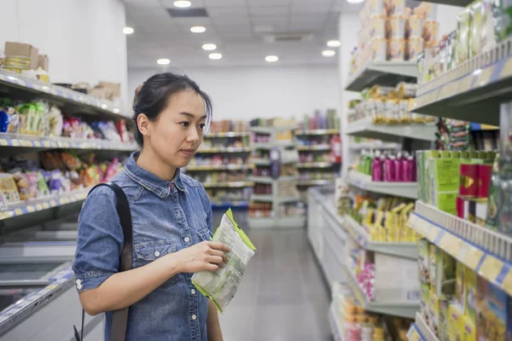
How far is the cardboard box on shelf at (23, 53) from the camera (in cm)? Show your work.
Endpoints: (4, 43), (38, 60)
Actual size ≈ 23.8 cm
Size in pixels = √((38 − 4)² + (60 − 43)²) = 38 px
Focal length ≈ 470 px
Depth = focal length × actual size ÷ size in pixels = 470 × 23.8 ÷ 38 = 294.4 cm
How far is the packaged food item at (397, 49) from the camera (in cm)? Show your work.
Endpoints: (396, 38), (396, 60)
Actual size ≈ 15.5 cm
Size in pixels = 60 − 38 = 22 px
Depth = focal length × actual size ÷ size in pixels = 470 × 15.5 ÷ 22 = 331.1 cm
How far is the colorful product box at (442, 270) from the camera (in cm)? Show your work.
Endpoints: (443, 250), (441, 298)
Actual size ≈ 16.0 cm
Size in pixels = √((443 − 441)² + (298 − 250)²) = 48 px
Depth = focal length × actual size ÷ size in pixels = 470 × 16.0 ÷ 48 = 156.7 cm
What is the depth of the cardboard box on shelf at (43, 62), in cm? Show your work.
Endpoints: (45, 54), (45, 71)
Actual size ≈ 12.4 cm
Size in pixels = 71 − 54 = 17 px
Depth = focal length × actual size ÷ size in pixels = 470 × 12.4 ÷ 17 = 342.8 cm
